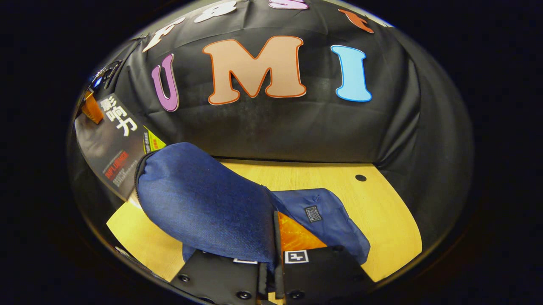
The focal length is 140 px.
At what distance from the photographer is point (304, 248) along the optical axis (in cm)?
7.8

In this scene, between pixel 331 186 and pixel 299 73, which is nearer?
pixel 299 73

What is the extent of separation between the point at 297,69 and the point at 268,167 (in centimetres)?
47.7

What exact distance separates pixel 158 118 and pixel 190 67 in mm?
352

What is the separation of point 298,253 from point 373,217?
0.43 meters

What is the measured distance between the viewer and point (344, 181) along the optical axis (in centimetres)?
50.1

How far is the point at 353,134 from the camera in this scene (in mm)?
521

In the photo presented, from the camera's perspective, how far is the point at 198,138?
1.870 feet

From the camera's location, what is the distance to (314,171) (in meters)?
0.57

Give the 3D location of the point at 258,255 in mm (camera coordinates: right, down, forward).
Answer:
(-9, 71, 64)

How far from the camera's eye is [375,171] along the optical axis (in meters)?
0.55

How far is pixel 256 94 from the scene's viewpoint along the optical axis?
1.465ft

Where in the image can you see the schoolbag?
(204, 203)

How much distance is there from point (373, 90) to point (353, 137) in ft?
0.88

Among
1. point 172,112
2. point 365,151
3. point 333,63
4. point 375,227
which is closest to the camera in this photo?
point 375,227

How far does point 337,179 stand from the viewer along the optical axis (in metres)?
0.52

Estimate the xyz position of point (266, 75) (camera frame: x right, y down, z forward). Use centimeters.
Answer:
(-2.2, -31.9, 39.8)

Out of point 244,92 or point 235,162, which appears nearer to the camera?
point 244,92

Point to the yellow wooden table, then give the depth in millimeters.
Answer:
(381, 212), 321 millimeters
